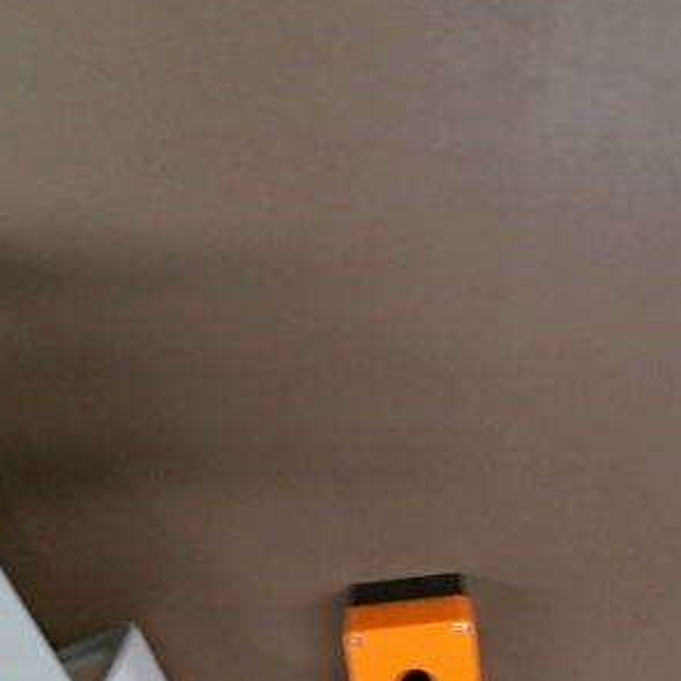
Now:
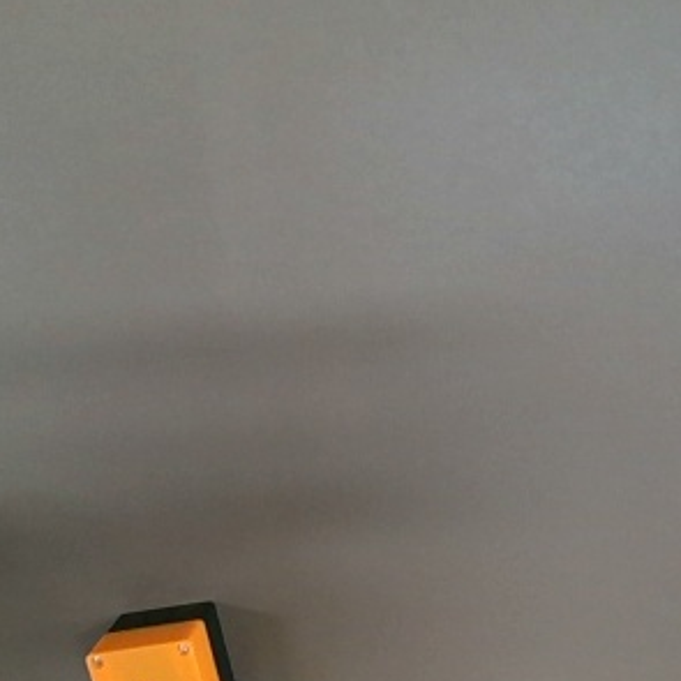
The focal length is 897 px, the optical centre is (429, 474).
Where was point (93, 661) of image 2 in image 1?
[352, 640]
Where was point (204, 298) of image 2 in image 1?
[503, 230]
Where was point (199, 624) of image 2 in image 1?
[463, 600]
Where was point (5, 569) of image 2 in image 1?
[228, 529]
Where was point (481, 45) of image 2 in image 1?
out of view
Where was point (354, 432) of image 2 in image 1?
[649, 392]
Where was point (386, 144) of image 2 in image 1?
out of view
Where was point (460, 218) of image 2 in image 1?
out of view
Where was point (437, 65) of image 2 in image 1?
out of view
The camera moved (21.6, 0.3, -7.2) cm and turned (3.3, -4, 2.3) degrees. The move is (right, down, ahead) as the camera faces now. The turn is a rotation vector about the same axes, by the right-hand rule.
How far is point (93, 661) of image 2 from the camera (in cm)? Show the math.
In image 1: (352, 640)
Lens distortion: small
With the camera's turn undone = (352, 640) rotated by (-3.3, 4, -2.3) degrees = (422, 695)
Parallax in x = 422 - 93 = 329 px
Pixels from centre = 422 - 429 = -7 px
Depth = (focal length * move right - pixels from centre * move ahead) / parallax = (897 * 21.6 - (-7) * (-7.2)) / 329 = (19375.2 - 50.4) / 329 = 19324.8 / 329 = 58.7 cm
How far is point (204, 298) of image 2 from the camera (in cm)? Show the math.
In image 1: (503, 230)
Lens distortion: small
With the camera's turn undone = (503, 230) rotated by (-3.3, 4, -2.3) degrees = (556, 279)
Parallax in x = 556 - 204 = 352 px
Pixels from centre = 556 - 429 = 127 px
Depth = (focal length * move right - pixels from centre * move ahead) / parallax = (897 * 21.6 - 127 * (-7.2)) / 352 = (19375.2 - (-914.4)) / 352 = 20289.6 / 352 = 57.6 cm
